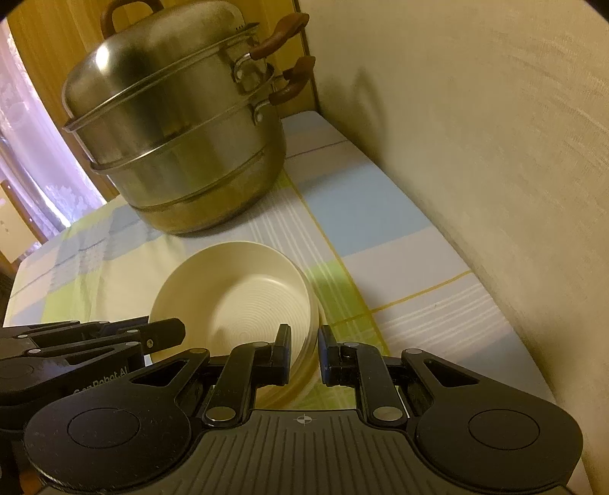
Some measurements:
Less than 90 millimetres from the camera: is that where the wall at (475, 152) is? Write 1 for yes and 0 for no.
0
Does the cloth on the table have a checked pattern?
Yes, the cloth has a checked pattern.
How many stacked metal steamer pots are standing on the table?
Just one.
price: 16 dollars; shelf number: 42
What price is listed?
The listed price is 16 dollars.
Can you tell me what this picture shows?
A black gripper is at a pale bowl on a table with a checked cloth, with a stacked metal steamer pot standing behind it near a wall.
